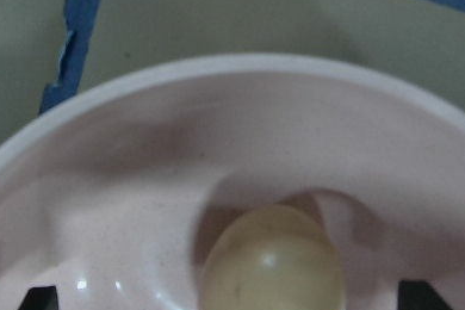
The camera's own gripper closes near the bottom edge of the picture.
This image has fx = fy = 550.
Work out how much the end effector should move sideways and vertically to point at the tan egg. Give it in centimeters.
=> Translate 1.3 centimetres to the right and 0.7 centimetres up.
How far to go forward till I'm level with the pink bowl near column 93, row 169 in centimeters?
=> Approx. 0.6 centimetres.
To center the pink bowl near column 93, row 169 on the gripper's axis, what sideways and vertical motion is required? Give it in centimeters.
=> The in-plane displacement from the gripper axis to the pink bowl near column 93, row 169 amounts to 3.8 centimetres to the left and 3.7 centimetres up.
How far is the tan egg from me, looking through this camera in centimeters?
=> Around 14.8 centimetres.
